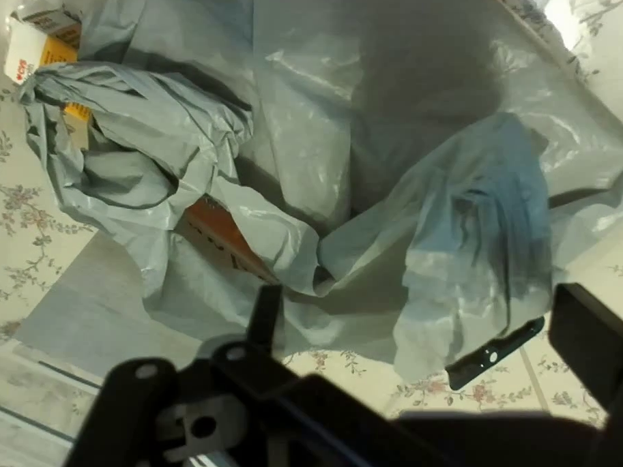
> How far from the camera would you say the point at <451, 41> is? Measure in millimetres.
about 246 millimetres
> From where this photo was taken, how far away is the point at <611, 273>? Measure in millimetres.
about 422 millimetres
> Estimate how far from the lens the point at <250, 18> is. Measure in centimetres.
about 25.5 centimetres
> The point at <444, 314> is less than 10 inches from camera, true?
yes
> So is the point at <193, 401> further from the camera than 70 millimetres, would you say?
yes
